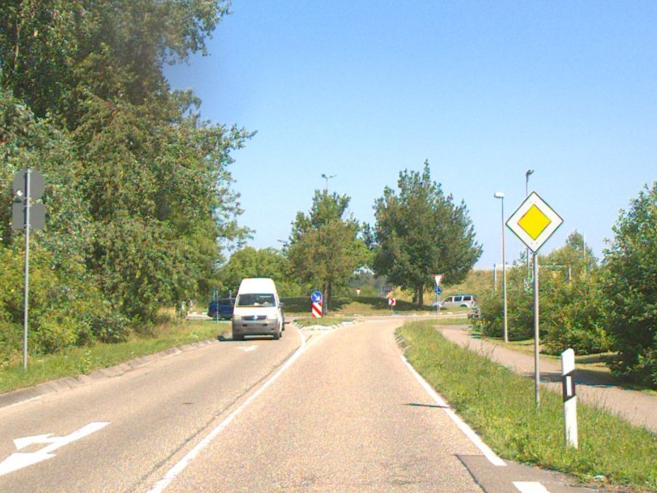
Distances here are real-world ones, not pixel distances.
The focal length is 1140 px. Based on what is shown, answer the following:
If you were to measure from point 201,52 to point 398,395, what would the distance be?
3023cm

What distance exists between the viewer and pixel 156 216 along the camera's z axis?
4703 cm

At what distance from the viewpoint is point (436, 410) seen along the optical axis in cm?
1559

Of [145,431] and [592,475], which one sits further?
[145,431]

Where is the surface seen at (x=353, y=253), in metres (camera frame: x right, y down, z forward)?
(1.69, 0.47, 77.67)

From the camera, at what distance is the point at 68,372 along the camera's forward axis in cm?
2106

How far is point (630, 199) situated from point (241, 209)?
4810cm

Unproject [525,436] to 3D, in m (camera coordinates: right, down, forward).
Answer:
(2.01, 1.84, 11.52)

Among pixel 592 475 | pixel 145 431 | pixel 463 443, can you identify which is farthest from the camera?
pixel 145 431

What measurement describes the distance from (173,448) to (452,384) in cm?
811

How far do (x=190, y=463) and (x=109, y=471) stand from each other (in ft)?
2.70

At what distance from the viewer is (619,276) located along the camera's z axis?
23428 mm

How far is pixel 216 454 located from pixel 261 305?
115 feet

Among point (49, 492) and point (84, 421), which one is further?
point (84, 421)

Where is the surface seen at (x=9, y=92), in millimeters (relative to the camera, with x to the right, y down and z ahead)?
(-10543, -4838, 38391)

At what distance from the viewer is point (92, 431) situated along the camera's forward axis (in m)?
13.3

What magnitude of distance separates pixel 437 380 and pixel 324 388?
8.44ft

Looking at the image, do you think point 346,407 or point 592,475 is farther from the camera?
point 346,407

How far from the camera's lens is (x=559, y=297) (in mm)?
45803

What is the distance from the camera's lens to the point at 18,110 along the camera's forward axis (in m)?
33.6

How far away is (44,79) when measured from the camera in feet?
129

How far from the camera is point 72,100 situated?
134ft

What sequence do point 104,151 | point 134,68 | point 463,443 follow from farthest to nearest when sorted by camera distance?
point 134,68, point 104,151, point 463,443
